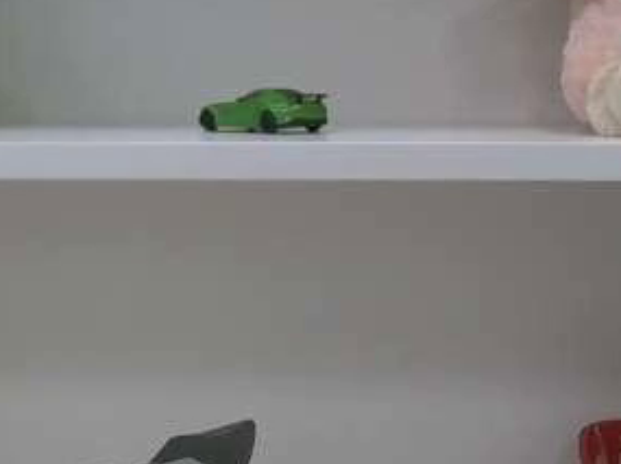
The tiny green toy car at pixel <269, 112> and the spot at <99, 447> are 374 millimetres apart.
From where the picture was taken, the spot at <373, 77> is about 637 millimetres away.
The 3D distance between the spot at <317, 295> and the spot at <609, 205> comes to 234 millimetres.
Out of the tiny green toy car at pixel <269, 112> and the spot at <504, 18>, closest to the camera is the tiny green toy car at pixel <269, 112>.
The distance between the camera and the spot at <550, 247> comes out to 637 millimetres.
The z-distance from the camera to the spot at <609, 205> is 626 millimetres.
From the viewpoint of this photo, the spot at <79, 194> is 685 millimetres away.
